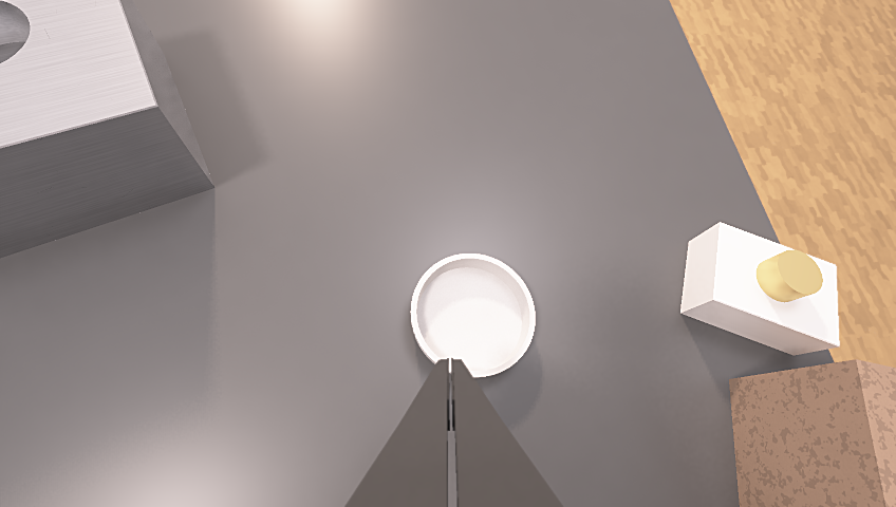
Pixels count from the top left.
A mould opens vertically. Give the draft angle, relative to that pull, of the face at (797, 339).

Around 0°

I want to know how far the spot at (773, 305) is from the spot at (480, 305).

Around 14.2 cm

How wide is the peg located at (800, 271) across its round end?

Around 2.2 cm

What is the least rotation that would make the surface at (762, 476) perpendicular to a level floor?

Around 0°

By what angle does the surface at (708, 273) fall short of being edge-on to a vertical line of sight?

Around 0°

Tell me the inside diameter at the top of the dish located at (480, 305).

Around 5.3 cm

